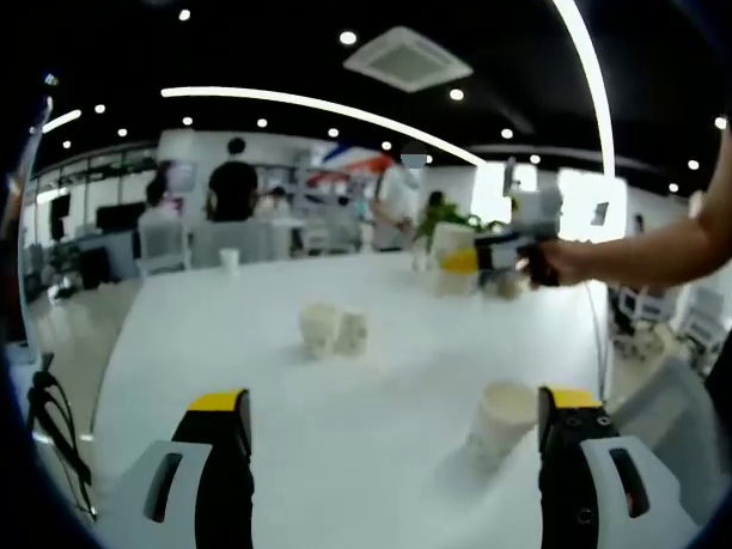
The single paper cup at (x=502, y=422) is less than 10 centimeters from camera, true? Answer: No
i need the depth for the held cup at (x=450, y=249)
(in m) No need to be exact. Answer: 0.32 meters
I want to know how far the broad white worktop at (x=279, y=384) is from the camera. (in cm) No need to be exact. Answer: 35 centimeters
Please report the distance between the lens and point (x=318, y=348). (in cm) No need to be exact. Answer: 43 centimeters
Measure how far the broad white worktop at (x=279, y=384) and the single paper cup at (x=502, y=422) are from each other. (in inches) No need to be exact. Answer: 12 inches
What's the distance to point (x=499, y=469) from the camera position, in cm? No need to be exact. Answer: 20 centimeters
